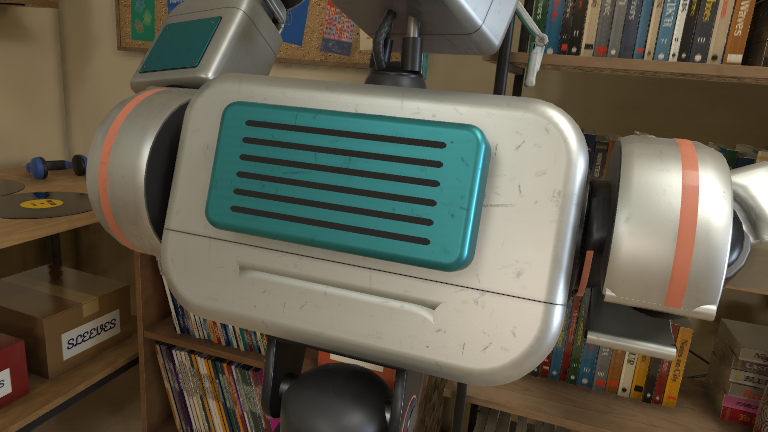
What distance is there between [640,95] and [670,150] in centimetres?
108.0

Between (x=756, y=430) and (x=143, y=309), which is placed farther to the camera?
(x=143, y=309)

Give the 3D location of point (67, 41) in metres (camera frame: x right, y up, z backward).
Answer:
(-1.171, 0.645, -1.980)

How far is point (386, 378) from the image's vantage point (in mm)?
1385

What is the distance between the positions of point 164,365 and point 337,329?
1.354 m

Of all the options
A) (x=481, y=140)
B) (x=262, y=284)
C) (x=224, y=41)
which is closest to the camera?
(x=481, y=140)

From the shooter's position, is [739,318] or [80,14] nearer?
[739,318]

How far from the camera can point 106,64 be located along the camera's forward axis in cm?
194.4

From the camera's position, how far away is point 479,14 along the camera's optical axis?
1.679 ft

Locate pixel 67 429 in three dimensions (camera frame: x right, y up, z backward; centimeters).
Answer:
(-104.9, -70.8, -177.4)

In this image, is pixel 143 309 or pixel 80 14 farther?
pixel 80 14

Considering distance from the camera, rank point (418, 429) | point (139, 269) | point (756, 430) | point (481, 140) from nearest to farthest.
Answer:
point (481, 140) → point (756, 430) → point (418, 429) → point (139, 269)

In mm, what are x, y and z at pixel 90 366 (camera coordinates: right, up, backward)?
(-883, -453, -1610)

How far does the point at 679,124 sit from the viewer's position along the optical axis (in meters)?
1.386

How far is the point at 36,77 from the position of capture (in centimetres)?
192.7

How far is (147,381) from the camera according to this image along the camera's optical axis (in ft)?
5.354

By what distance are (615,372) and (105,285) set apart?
1516 mm

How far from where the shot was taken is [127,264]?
2.123 meters

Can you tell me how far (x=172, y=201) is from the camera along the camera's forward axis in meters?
0.547

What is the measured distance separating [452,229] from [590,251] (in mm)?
136

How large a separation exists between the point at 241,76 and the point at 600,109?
1166 mm

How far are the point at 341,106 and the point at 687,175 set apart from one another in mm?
297

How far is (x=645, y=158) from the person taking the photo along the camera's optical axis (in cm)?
44.1
